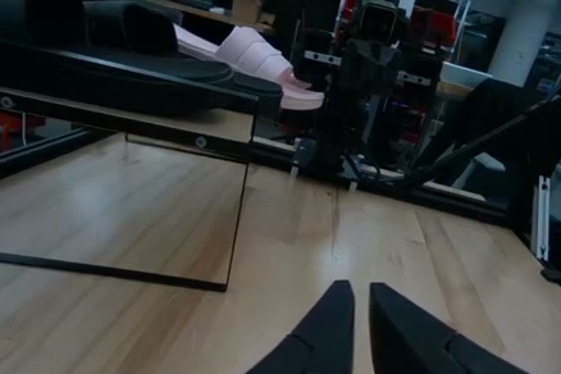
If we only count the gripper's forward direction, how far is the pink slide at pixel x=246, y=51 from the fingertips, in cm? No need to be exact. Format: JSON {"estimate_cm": 42}
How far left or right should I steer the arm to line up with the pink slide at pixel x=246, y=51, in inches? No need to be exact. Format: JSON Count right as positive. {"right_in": -4}
